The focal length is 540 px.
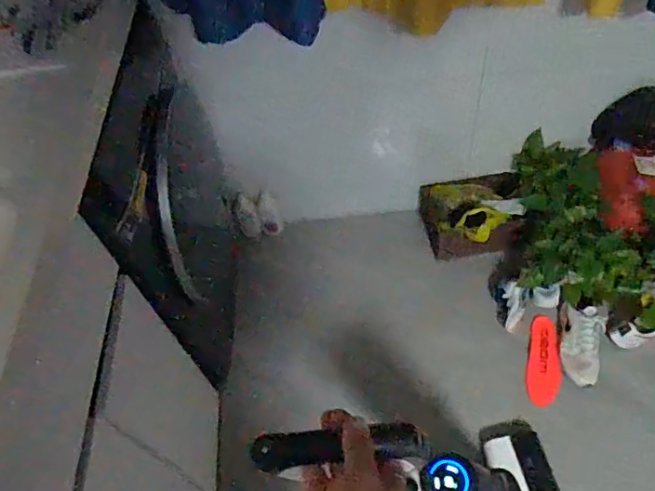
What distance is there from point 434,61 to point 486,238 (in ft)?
1.800

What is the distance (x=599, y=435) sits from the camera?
1.483 metres

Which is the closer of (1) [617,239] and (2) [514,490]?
(2) [514,490]

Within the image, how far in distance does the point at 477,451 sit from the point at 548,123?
98.8cm

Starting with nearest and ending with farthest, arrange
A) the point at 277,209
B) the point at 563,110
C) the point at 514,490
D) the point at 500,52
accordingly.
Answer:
the point at 514,490 → the point at 500,52 → the point at 563,110 → the point at 277,209

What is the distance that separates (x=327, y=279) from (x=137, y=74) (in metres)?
1.026

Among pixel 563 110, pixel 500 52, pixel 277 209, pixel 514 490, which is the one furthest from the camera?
pixel 277 209

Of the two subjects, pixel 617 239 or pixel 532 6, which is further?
pixel 617 239

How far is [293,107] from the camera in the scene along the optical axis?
5.287ft

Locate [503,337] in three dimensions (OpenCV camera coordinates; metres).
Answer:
(0.526, 0.274, 1.571)

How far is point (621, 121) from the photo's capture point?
1.551 m

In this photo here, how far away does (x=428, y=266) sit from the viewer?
5.757 ft

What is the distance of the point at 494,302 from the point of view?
5.270ft

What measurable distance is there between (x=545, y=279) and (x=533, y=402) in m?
0.359

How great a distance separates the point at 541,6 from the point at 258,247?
44.25 inches

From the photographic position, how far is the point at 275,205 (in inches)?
72.18

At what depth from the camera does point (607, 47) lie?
1426 millimetres

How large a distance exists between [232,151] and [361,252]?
0.551 metres

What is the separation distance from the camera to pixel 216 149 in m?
1.663

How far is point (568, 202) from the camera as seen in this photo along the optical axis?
154.7 cm

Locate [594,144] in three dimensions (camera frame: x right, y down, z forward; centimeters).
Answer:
(83.9, -31.7, 163.4)

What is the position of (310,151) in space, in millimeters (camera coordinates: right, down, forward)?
(-55, -306, 1740)

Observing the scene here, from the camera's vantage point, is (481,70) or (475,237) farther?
(475,237)
